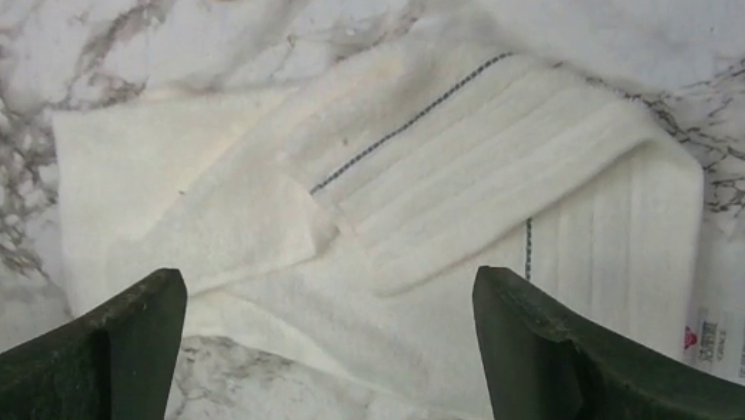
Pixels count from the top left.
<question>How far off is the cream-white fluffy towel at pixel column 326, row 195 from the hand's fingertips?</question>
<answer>Estimated at 19.1 cm.</answer>
